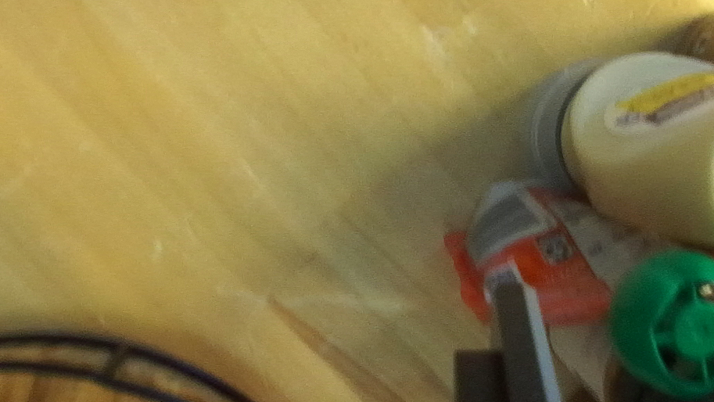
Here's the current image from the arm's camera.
**Which one is farther, camera-wise: the green-capped bottle near (684,322) or the spot at (597,180)?**
the spot at (597,180)

**Could you check if the spot at (435,231) is closer to the camera than 64 cm? (yes/no)**
yes

**depth of the spot at (8,385)**
about 28.5 cm

